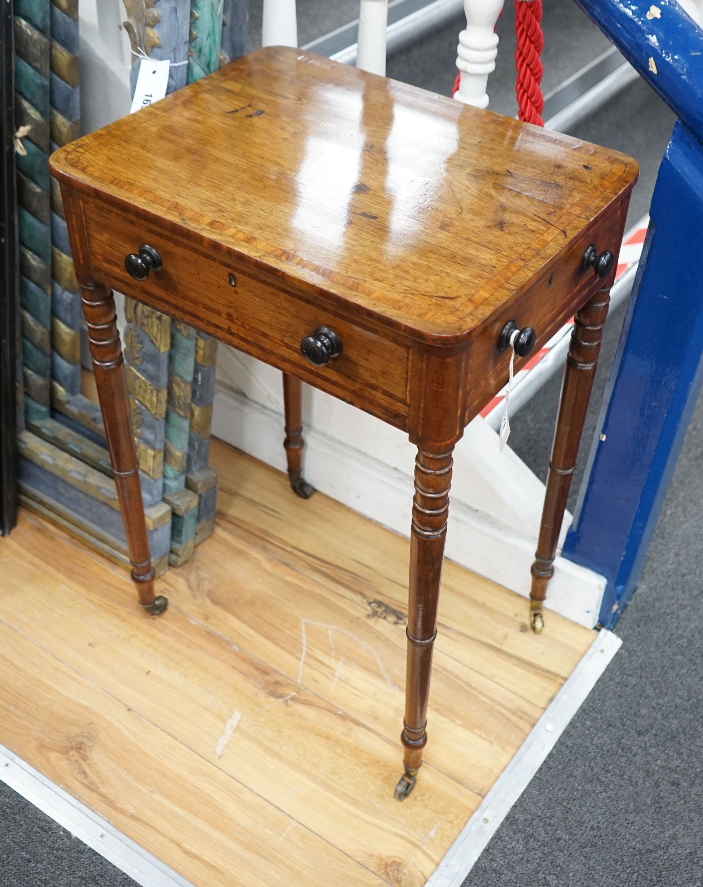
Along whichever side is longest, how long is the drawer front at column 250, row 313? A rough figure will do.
0.4 m
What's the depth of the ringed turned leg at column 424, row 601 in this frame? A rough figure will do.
1.7 m
